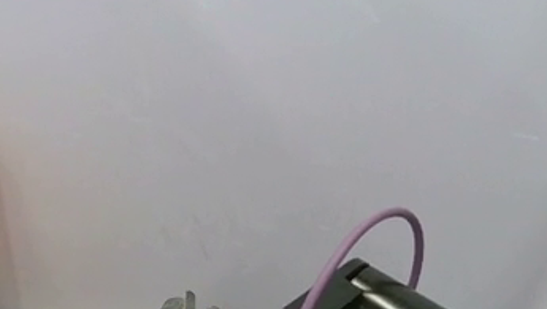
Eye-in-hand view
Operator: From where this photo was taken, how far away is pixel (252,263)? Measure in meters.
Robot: roughly 0.858 meters
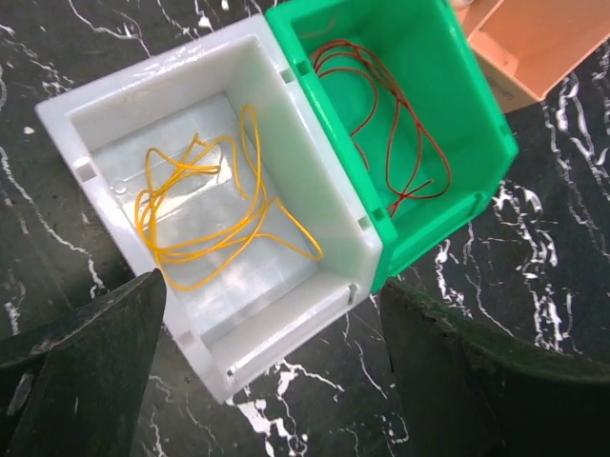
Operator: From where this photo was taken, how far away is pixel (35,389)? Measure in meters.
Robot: roughly 0.067 meters
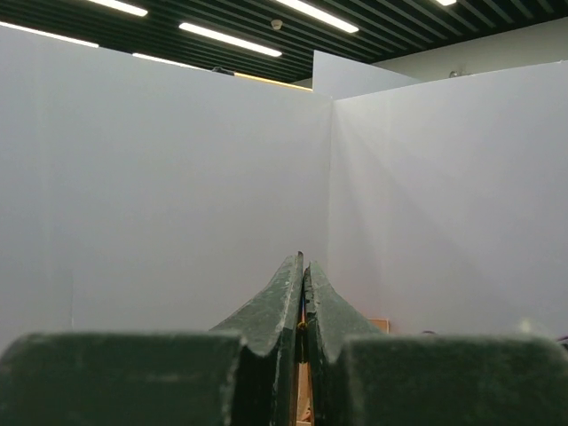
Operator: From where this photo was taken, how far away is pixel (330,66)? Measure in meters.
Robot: roughly 1.416 meters
